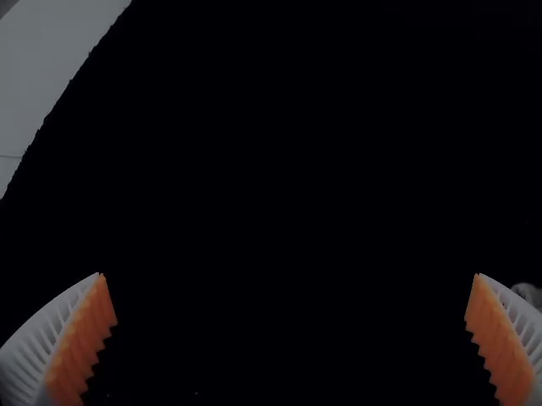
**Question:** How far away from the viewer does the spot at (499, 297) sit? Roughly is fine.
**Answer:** roughly 10 cm

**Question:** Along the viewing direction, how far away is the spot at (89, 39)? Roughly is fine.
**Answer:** roughly 35 cm

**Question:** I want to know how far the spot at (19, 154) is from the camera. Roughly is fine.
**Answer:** roughly 26 cm

